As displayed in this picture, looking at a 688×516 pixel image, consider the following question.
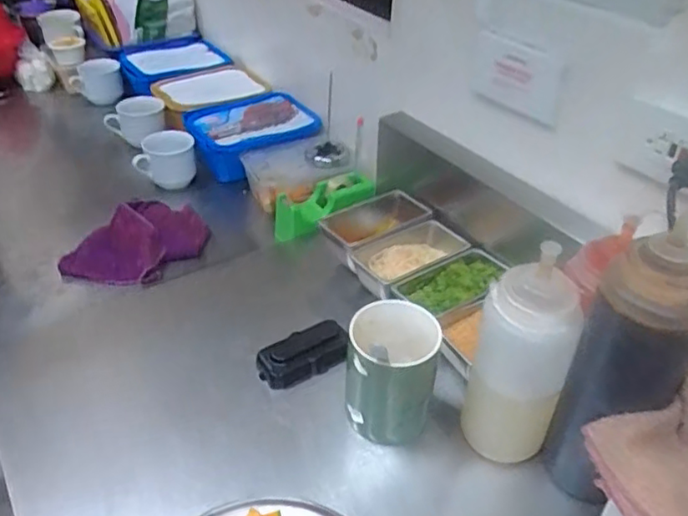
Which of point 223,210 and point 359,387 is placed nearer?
point 359,387

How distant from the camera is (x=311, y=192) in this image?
0.926 metres

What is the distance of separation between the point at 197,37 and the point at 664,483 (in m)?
1.164

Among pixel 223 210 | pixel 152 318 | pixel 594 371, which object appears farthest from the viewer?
pixel 223 210

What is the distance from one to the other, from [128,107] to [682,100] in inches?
34.83

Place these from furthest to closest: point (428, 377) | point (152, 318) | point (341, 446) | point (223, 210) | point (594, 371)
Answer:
point (223, 210) → point (152, 318) → point (341, 446) → point (428, 377) → point (594, 371)

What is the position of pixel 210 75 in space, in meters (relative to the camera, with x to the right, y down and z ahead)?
(-0.252, -0.345, 1.175)

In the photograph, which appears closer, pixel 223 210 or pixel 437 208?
pixel 437 208

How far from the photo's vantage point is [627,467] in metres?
0.455

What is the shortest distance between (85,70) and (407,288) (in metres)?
0.857

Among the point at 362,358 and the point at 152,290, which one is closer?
the point at 362,358

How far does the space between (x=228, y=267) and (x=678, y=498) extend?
1.895 ft

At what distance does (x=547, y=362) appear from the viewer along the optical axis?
51.4 centimetres

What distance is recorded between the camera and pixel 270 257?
853 mm

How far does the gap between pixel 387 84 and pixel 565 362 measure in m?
0.519

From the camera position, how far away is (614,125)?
1.902 feet

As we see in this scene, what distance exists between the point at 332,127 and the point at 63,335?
0.502m

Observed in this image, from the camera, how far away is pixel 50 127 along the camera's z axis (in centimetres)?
131.4

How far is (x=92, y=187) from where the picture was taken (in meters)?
1.286

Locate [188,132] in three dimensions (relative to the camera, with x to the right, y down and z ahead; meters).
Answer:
(-0.258, -0.208, 1.032)

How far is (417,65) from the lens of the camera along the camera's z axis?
2.735 ft

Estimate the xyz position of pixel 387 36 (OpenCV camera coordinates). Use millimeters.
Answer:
(58, -299, 840)

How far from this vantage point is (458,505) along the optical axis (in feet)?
2.001
